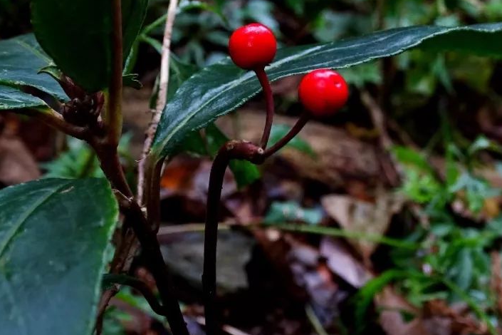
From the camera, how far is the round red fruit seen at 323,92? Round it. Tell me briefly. 10cm or so.
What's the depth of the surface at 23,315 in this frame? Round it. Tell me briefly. About 8cm.
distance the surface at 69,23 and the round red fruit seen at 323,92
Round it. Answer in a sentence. I'd say 3cm.
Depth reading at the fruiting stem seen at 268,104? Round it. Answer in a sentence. The depth is 10cm.
